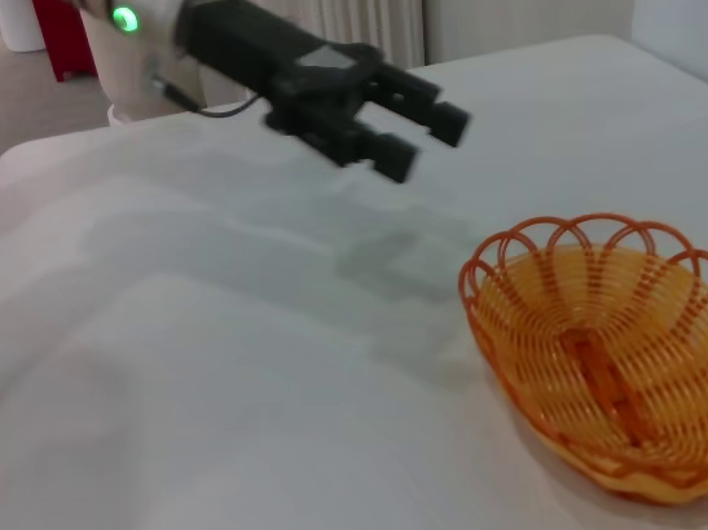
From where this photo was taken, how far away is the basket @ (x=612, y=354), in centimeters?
Approximately 38.0 cm

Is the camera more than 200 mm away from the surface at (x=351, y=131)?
Yes

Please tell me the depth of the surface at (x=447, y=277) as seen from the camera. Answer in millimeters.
Approximately 463 mm

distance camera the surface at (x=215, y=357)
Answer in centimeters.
Approximately 42.1 cm

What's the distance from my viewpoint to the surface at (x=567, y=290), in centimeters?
Approximately 40.7 cm

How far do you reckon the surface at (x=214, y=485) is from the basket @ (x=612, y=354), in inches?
Approximately 7.8 in

